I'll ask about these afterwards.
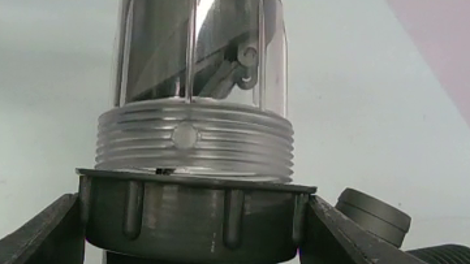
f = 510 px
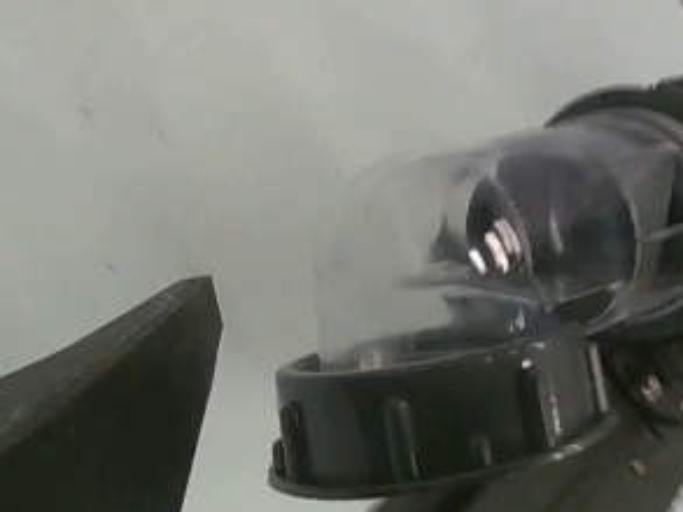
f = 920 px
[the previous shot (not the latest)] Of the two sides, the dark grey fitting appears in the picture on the left.
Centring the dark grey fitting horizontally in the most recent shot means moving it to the left.
